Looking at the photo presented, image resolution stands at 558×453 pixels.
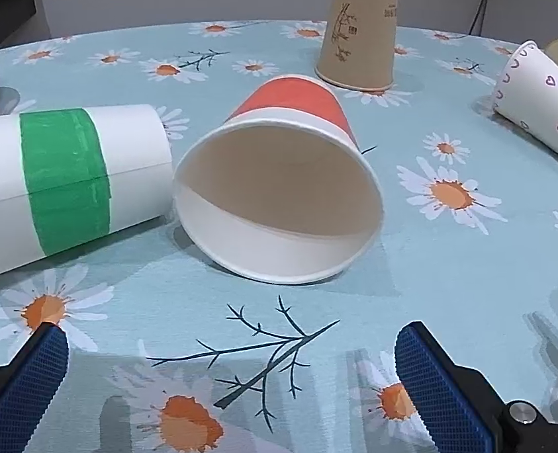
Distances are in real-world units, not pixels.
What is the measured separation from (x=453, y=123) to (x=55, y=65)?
366 millimetres

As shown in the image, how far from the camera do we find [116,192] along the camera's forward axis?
151 millimetres

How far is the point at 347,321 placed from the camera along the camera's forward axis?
160 mm

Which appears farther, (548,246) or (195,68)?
(195,68)

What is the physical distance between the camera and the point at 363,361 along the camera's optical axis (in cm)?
14.7

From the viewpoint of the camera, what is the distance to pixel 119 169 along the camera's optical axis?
0.15 m

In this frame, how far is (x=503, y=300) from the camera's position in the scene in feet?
0.56

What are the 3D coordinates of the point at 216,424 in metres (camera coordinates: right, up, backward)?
(-0.019, -0.067, -0.124)

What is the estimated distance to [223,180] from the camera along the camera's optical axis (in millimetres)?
158

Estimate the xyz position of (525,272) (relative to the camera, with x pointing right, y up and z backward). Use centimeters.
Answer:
(12.9, -2.5, -18.4)

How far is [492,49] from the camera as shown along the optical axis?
487mm

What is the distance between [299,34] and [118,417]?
1.355ft

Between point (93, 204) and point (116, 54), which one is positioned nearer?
point (93, 204)

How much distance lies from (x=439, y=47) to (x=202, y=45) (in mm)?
289

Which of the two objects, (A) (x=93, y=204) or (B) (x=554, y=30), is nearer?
(A) (x=93, y=204)

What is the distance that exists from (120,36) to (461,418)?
46.5 cm

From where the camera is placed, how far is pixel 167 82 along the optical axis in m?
0.31
